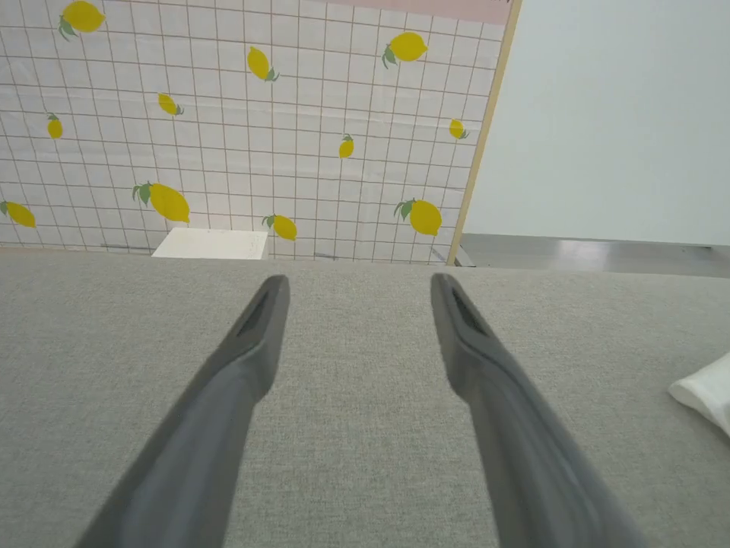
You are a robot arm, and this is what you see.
Operator: What's the distance to the lemon-patterned screen near (x=179, y=122) from the camera position? (Unit: cm) Just the number.
Robot: 73
Operator: How far back from the lens is the white panel near (x=650, y=114)? (Unit: cm) Just the number.
Robot: 103
Operator: What's the z-distance of pixel (x=172, y=81) from the camera? (Unit: cm) Just the number.
Robot: 69
Operator: Give the depth of pixel (x=97, y=218) relative to the camera. (Unit: cm) Just the number.
Robot: 82
Operator: How far does pixel (x=44, y=438) lie from the point of view of this shot? (Unit: cm) Just the number.
Robot: 19
